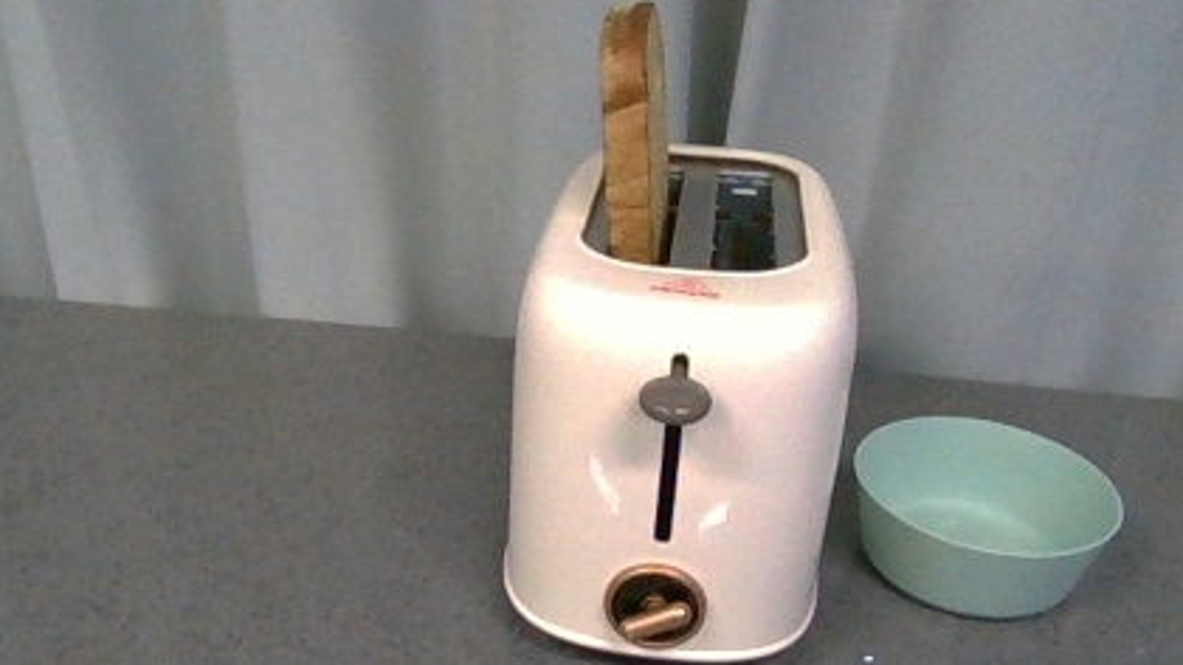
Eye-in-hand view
To reach the mint-green bowl seen at 990,517, does the toaster need to go left or right, judging by the image?
right
If someone dragged the mint-green bowl seen at 990,517 to the toaster, would that drag bring the object closer to the camera or farther from it?
closer
Is the gripper opening of 250 mm too narrow to fit around the toaster? (Y/N)
N
With the mint-green bowl seen at 990,517 as the fixed target, is the toaster moved down or up in the image?
down
